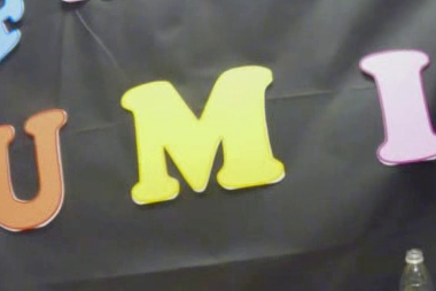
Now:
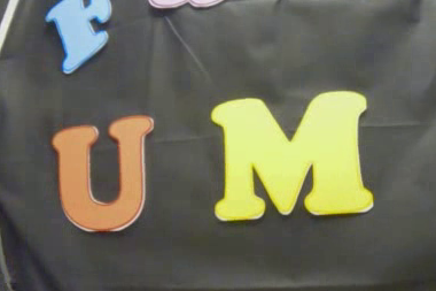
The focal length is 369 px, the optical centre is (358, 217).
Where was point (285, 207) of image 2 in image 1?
[198, 185]
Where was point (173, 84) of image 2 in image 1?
[84, 75]
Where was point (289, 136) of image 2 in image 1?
[197, 114]
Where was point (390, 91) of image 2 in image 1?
[296, 62]
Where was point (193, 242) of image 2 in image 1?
[114, 229]
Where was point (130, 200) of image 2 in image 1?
[50, 195]
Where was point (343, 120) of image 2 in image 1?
[250, 94]
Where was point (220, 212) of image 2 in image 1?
[137, 196]
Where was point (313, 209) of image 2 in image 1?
[226, 184]
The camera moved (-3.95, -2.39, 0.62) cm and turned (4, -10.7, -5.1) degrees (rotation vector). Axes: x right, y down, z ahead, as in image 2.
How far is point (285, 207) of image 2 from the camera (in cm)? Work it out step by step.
Match in image 1: (198, 185)
Lens distortion: too large to triangulate
Depth ≈ 82.1 cm
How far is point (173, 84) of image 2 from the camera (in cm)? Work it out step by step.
Match in image 1: (84, 75)
Lens distortion: too large to triangulate
Depth ≈ 76.6 cm
